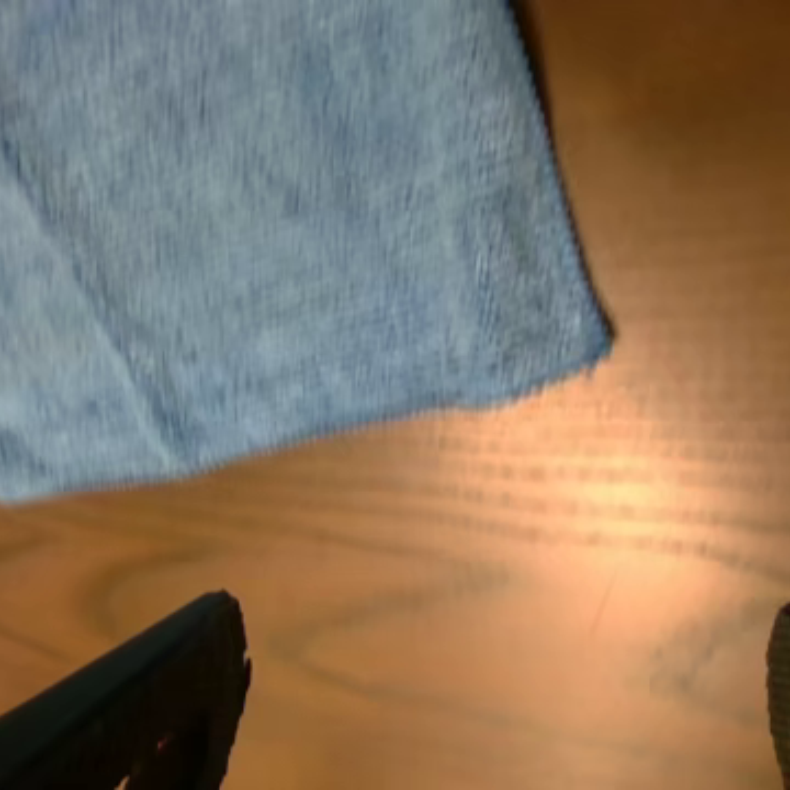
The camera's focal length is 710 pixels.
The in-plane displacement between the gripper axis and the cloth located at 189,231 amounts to 8.4 cm to the left and 3.2 cm up.
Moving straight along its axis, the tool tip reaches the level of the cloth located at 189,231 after 11.6 cm.
